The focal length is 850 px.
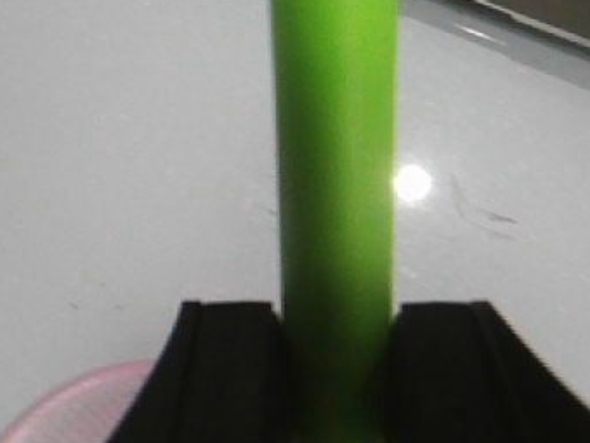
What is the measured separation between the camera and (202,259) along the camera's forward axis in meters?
0.34

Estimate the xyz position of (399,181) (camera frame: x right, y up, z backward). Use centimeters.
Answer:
(4.3, 1.6, -35.2)

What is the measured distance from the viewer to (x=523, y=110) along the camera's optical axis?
0.36 metres

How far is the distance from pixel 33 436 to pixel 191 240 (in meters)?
0.09

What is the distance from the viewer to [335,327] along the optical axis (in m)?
0.10

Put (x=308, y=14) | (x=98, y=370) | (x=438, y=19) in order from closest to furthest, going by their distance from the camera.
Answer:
1. (x=308, y=14)
2. (x=98, y=370)
3. (x=438, y=19)

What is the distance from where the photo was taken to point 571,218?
0.34m

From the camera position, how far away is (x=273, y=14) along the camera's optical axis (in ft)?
0.30

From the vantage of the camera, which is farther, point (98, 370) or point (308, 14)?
point (98, 370)

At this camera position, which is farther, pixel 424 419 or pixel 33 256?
pixel 33 256

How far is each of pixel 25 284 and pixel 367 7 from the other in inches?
11.32

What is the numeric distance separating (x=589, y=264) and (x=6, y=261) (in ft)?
0.76

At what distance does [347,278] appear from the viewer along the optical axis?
0.10 m

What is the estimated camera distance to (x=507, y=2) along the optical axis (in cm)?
37.8

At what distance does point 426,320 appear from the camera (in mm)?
110

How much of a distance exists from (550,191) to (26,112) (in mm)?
230

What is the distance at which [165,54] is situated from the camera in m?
0.39

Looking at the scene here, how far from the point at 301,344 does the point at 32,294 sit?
26.0 cm

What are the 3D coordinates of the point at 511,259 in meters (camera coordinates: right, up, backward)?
(0.084, -0.015, -0.333)

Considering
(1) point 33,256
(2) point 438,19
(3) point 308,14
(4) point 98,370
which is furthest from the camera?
(2) point 438,19

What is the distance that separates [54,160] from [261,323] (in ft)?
0.94

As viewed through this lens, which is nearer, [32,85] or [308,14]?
[308,14]

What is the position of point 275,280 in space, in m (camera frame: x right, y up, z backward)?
(-0.008, -0.023, -0.338)
